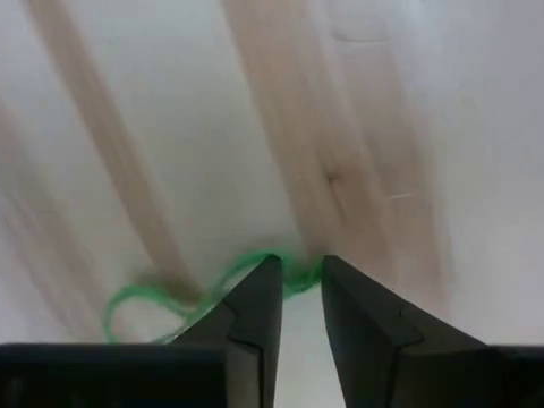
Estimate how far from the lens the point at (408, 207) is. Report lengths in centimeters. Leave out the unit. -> 10.9
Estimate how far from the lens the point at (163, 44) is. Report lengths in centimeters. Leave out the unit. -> 8.9
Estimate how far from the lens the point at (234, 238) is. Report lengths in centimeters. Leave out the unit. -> 10.7
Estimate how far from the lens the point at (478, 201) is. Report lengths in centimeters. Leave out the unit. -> 11.0
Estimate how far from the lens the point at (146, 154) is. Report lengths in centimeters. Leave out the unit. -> 9.7
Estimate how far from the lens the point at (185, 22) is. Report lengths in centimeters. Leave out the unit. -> 8.8
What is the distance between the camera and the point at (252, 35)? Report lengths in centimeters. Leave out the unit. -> 9.0
